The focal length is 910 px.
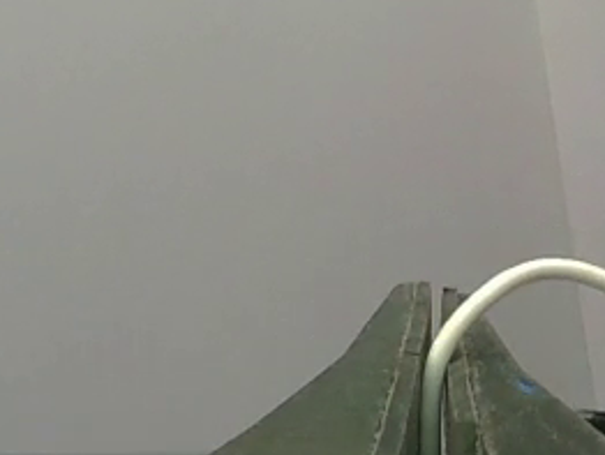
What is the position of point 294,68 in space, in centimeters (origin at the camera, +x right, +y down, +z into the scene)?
(-0.4, -10.6, 61.0)

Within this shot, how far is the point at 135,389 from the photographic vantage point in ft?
1.827

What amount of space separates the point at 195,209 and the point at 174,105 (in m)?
0.064

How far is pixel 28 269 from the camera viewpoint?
0.516 metres

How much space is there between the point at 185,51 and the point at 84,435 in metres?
0.231

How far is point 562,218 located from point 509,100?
12.9cm

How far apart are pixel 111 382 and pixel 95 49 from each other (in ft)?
0.625

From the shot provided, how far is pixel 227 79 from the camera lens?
582 millimetres

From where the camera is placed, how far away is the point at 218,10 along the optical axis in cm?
57.4

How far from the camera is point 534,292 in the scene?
0.783 metres

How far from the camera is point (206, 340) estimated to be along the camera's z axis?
584 millimetres

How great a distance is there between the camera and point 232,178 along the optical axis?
1.926 feet

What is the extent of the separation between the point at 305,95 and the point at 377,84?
0.065 meters

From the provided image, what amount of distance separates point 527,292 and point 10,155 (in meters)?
0.451

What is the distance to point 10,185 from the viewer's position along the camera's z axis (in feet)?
1.662

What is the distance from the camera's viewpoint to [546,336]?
0.797 meters

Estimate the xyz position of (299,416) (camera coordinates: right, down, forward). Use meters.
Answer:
(0.000, 0.019, 0.092)

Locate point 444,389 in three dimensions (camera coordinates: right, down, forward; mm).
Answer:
(17, 19, 108)
